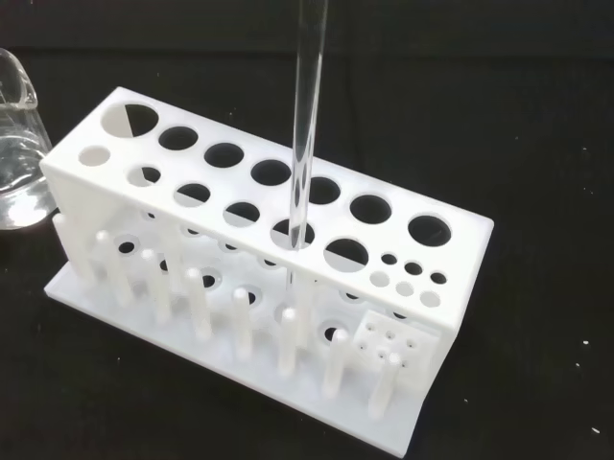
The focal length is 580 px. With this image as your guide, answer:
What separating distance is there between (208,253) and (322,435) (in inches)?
5.33

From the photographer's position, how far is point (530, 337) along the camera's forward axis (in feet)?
1.174

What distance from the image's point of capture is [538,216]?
0.418 metres

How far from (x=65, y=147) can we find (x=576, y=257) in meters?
0.326

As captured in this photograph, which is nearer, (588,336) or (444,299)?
(444,299)

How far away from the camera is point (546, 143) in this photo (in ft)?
1.525

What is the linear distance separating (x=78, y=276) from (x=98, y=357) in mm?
51

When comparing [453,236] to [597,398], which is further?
[597,398]

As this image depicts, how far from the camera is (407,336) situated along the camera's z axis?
334 millimetres

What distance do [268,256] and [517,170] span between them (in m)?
0.248

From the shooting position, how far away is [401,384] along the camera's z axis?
1.045 ft

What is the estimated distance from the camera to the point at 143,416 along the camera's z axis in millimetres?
316

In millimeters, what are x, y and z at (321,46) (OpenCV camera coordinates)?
(4, -57, 181)

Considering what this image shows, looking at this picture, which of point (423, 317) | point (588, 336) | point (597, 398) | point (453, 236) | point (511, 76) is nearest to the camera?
point (423, 317)

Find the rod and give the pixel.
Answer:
(304, 133)

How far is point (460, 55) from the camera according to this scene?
1.743 feet

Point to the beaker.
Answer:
(16,144)

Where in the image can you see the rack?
[259, 259]

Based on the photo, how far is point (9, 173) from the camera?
1.179 ft

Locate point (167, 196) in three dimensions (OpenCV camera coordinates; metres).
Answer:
(-0.072, -0.017, 0.296)
